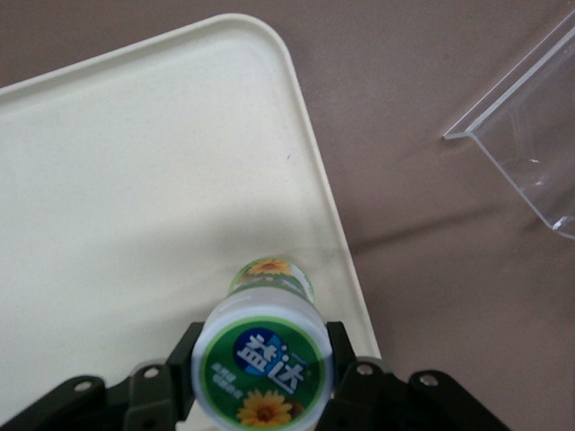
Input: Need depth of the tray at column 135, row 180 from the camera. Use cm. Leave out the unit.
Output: 21.8
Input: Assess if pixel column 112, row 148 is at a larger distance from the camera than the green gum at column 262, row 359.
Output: Yes.
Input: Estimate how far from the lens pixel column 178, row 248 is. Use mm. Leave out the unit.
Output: 223
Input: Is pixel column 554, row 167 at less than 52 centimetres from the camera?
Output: Yes.
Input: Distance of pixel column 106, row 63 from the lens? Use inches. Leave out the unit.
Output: 8.2
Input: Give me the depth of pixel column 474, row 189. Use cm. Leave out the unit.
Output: 22.1
